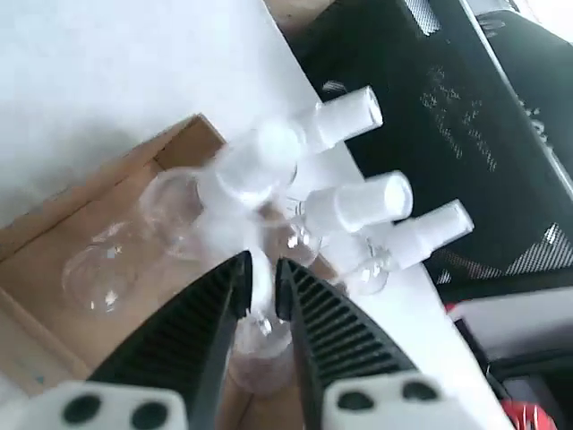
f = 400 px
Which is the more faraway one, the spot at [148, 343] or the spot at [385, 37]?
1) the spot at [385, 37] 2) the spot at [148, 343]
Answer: 1) the spot at [385, 37]
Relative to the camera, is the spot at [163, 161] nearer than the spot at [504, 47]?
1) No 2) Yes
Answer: 2) Yes
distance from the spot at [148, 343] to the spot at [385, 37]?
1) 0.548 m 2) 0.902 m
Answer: 1) 0.548 m
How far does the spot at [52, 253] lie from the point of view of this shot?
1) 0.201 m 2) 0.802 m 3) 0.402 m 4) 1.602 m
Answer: 1) 0.201 m
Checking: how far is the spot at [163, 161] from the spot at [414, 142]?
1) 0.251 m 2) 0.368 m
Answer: 2) 0.368 m
